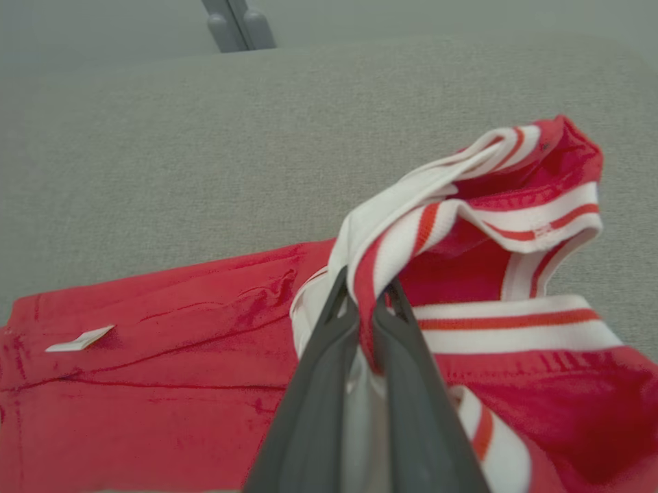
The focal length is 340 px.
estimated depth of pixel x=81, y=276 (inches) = 11.0
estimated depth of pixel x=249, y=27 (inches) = 24.1
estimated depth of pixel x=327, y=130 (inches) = 11.8
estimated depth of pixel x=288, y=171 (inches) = 11.3
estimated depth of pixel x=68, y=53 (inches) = 27.3
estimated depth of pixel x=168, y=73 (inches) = 14.6
